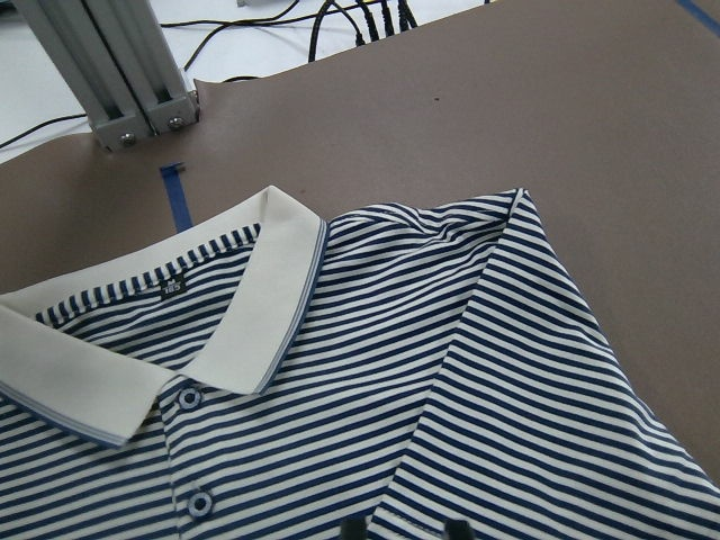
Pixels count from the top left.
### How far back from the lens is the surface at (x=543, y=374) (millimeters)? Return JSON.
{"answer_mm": 250}

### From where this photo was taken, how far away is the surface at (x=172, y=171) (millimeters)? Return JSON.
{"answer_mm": 340}

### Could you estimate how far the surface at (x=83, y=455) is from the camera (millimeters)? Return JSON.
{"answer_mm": 249}

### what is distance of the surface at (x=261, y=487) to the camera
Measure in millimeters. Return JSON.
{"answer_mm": 234}

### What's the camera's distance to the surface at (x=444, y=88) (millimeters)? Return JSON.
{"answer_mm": 365}

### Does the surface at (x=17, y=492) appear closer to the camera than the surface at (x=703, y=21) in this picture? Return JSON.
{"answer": true}

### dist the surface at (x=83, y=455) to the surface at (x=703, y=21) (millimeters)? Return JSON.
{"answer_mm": 492}

